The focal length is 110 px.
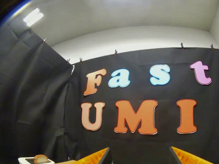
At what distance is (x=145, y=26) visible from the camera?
2.02 meters

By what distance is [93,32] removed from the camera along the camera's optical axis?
244.9 cm

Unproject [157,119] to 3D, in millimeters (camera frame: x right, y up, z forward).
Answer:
(357, -320, 761)

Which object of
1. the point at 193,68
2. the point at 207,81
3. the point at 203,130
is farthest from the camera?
the point at 193,68

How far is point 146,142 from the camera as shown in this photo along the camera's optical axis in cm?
70.1

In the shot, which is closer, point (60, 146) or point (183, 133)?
point (183, 133)

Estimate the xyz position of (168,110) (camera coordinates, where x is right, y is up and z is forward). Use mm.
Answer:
(449, -243, 756)

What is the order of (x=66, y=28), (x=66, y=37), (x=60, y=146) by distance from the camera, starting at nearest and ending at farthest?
(x=60, y=146)
(x=66, y=28)
(x=66, y=37)

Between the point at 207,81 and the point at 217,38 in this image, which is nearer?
the point at 207,81

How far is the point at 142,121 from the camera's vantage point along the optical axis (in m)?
0.81

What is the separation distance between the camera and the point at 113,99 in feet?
3.47

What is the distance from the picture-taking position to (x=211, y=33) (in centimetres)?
146.6

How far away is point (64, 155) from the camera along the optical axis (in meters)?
0.97

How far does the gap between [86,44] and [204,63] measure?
7.106ft

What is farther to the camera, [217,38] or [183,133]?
[217,38]

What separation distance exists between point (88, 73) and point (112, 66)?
34.1 cm

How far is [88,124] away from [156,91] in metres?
0.76

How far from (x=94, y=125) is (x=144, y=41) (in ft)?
5.37

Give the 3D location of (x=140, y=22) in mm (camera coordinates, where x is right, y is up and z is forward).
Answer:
(511, 1440, 1986)

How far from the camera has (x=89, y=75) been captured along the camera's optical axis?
4.646ft

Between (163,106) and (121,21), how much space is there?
2120 mm

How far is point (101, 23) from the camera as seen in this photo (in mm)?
2190

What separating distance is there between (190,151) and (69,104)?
137.4cm
